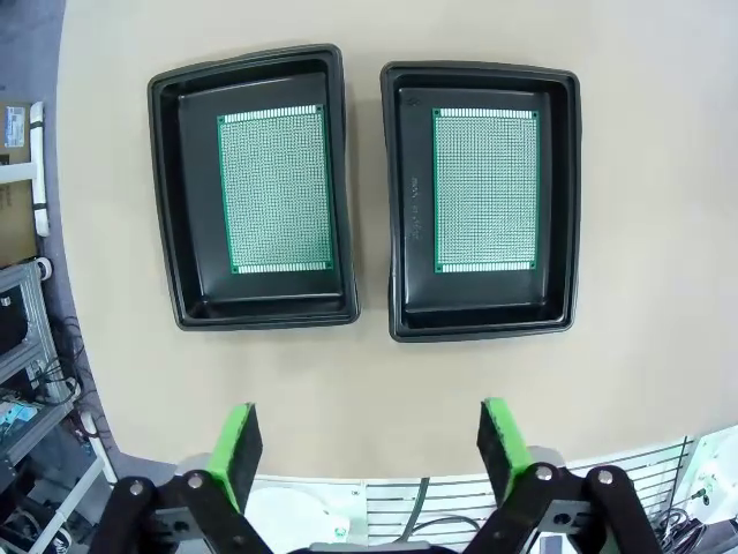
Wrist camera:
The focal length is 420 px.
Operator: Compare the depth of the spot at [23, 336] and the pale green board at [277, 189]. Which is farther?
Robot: spot at [23, 336]
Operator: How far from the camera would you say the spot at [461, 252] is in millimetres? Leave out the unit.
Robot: 303
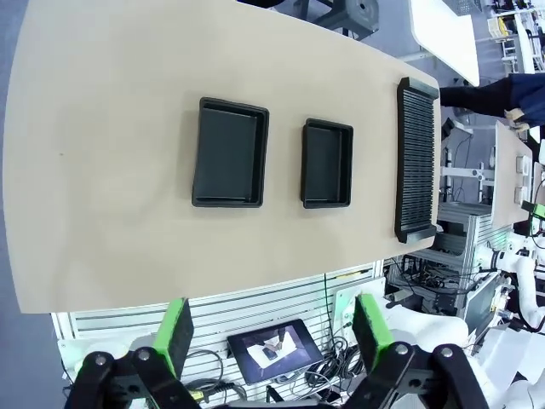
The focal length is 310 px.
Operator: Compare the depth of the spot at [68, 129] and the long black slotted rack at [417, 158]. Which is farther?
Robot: long black slotted rack at [417, 158]
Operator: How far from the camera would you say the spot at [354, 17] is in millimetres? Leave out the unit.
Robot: 1294
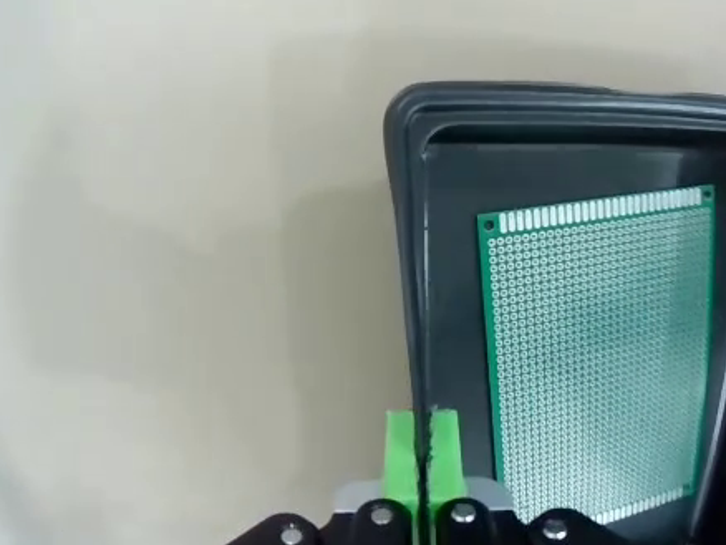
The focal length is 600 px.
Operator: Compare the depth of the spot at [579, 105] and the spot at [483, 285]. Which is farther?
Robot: spot at [483, 285]
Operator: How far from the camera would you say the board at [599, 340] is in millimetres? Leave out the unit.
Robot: 163
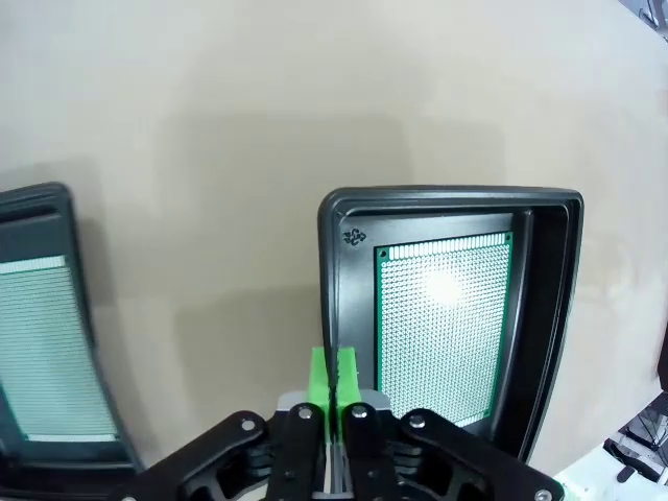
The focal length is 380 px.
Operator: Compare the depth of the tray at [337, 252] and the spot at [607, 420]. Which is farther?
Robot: spot at [607, 420]
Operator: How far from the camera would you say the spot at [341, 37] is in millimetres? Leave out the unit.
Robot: 197
